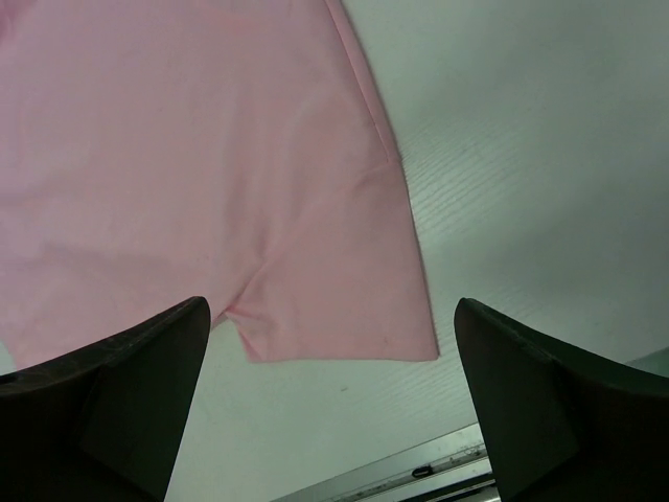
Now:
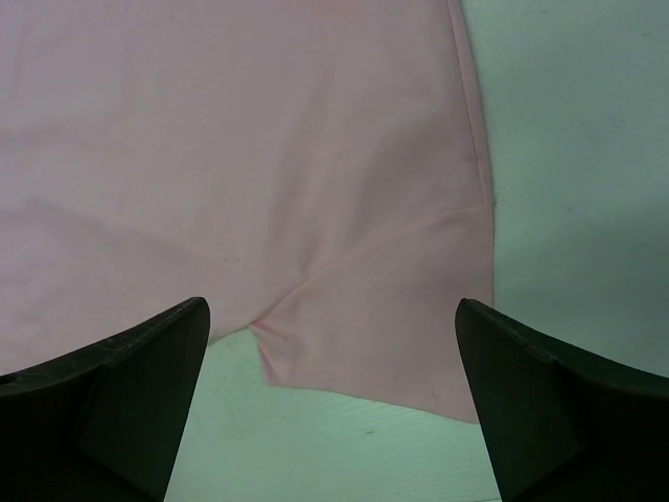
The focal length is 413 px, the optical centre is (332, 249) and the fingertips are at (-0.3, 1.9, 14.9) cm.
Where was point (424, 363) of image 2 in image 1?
[374, 315]
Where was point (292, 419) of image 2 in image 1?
[278, 392]
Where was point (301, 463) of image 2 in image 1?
[294, 431]
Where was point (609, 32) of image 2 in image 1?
out of view
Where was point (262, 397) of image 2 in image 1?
[251, 377]
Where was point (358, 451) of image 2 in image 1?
[337, 409]
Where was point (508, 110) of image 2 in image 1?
[393, 74]
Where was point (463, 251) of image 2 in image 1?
[383, 206]
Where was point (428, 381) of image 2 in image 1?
[380, 331]
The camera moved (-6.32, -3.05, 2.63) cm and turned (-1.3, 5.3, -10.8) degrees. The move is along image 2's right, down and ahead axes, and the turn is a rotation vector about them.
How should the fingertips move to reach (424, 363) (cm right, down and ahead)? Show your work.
In image 1: (374, 315)
Lens distortion: small
With the camera's turn undone = (374, 315) rotated by (1.3, -5.3, 10.8) degrees = (324, 308)
Shift in x = 324 − 424 = -100 px
Pixels from centre = 324 − 332 = -8 px
Depth = (focal length × move right − pixels from centre × move ahead) ÷ shift = (413 × (-6.32) − (-8) × 2.63) ÷ (-100) = (-2610.16 − (-21.04)) ÷ (-100) = -2589.12 ÷ (-100) = 25.9 cm
Right of the camera = (x − centre x) × depth ÷ focal length = (424 − 332) × 25.9 ÷ 413 = 5.8 cm
Down from the camera = (y − centre y) × depth ÷ focal length = (363 − 249) × 25.9 ÷ 413 = 7.1 cm
Offset = (right, down, depth) − fingertips = (5.8, 7.1, 25.9) − (-0.3, 1.9, 14.9) = (6.1, 5.2, 11.0) cm
Is that point where the fingertips would close? no
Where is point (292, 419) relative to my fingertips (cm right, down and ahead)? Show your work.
In image 1: (278, 392)
Lens distortion: small
With the camera's turn undone = (278, 392) rotated by (1.3, -5.3, 10.8) degrees = (214, 368)
Shift in x = 214 − 292 = -78 px
Pixels from centre = 214 − 332 = -118 px
Depth = (focal length × move right − pixels from centre × move ahead) ÷ shift = (413 × (-6.32) − (-118) × 2.63) ÷ (-78) = (-2610.16 − (-310.34)) ÷ (-78) = -2299.82 ÷ (-78) = 29.5 cm
Right of the camera = (x − centre x) × depth ÷ focal length = (292 − 332) × 29.5 ÷ 413 = -2.9 cm
Down from the camera = (y − centre y) × depth ÷ focal length = (419 − 249) × 29.5 ÷ 413 = 12.1 cm
Offset = (right, down, depth) − fingertips = (-2.9, 12.1, 29.5) − (-0.3, 1.9, 14.9) = (-2.6, 10.2, 14.6) cm
Is that point where the fingertips would close? no
